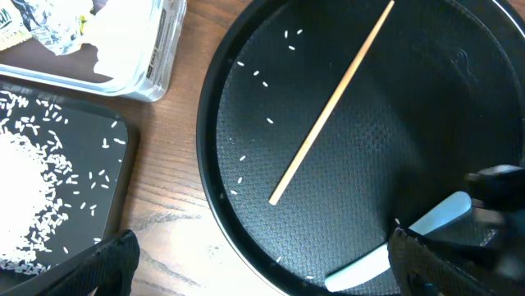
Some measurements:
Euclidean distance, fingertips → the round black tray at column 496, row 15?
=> About 338 mm from the round black tray at column 496, row 15.
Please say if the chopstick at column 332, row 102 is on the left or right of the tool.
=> Going by the photo, right.
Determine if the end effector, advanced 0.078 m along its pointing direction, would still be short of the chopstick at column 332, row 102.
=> yes
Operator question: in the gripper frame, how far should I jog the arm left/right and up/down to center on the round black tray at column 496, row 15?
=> To center the round black tray at column 496, row 15 on the tool axis, the gripper moves 236 mm to the right and 75 mm up.
